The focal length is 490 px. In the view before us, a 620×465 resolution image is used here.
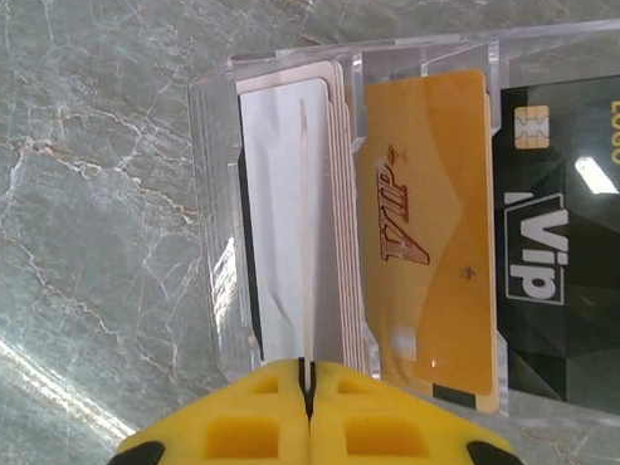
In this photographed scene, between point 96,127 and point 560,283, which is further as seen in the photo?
point 96,127

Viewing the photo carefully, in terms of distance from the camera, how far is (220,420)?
71mm

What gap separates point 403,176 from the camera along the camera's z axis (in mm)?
135

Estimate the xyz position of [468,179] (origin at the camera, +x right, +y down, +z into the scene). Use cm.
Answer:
(4.1, -1.4, 12.5)

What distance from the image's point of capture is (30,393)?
18.4cm

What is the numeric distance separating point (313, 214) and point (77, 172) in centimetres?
9.3

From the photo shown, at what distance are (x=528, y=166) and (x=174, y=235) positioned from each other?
0.12 metres

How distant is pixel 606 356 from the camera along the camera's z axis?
12.9 centimetres

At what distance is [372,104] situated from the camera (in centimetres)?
13.4

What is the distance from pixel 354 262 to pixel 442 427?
66 millimetres

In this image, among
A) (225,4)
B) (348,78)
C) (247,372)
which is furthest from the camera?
(247,372)

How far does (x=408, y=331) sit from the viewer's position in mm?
143

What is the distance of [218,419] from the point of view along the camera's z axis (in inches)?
2.81

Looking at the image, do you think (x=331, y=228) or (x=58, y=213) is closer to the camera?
(x=331, y=228)

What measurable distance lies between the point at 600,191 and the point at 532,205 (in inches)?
0.64

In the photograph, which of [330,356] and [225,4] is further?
[225,4]

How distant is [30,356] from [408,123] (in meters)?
0.16

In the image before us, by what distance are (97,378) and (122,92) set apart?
105 millimetres

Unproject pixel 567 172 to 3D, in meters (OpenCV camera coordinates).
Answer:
(0.066, -0.015, 0.124)

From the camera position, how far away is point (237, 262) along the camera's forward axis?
18.0 cm

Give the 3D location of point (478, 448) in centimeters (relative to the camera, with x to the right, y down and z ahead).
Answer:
(2.1, 2.7, 6.3)

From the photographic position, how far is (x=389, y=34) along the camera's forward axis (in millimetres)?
170

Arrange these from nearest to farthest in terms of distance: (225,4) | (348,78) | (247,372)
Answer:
(348,78) < (225,4) < (247,372)
